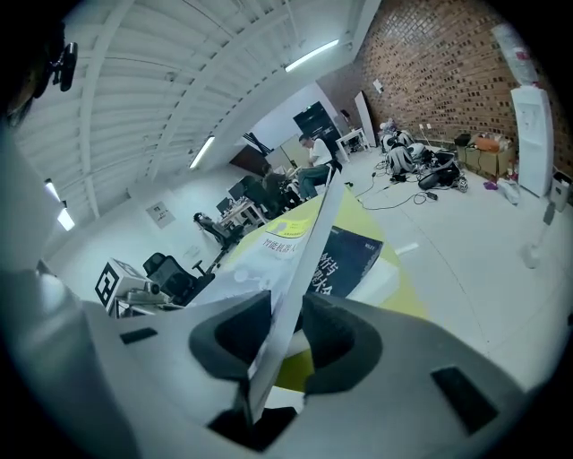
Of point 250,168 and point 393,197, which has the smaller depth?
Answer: point 393,197
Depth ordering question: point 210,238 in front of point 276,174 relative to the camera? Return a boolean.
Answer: false
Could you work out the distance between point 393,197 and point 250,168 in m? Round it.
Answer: approximately 4.8 metres
